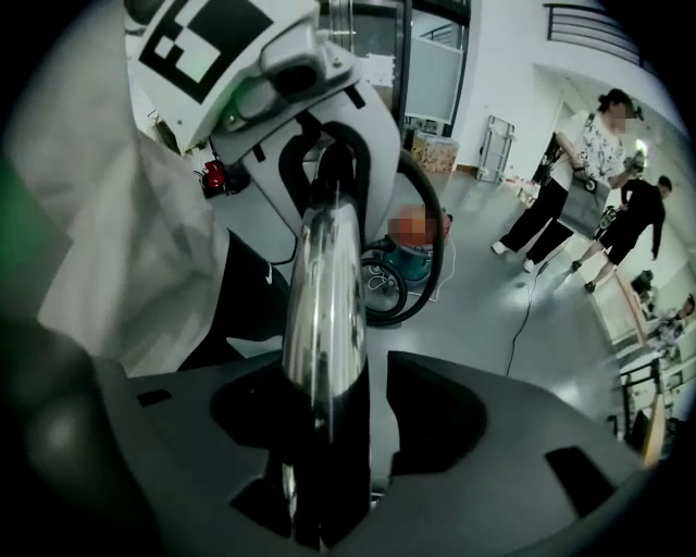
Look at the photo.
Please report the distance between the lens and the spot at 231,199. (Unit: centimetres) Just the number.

192.5

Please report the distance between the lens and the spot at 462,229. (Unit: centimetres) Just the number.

141.4

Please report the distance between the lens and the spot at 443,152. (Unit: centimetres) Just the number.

197.5

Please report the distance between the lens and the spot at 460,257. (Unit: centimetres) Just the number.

119.1

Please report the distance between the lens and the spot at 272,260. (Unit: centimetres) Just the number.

122.6

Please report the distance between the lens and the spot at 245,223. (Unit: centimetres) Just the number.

155.8

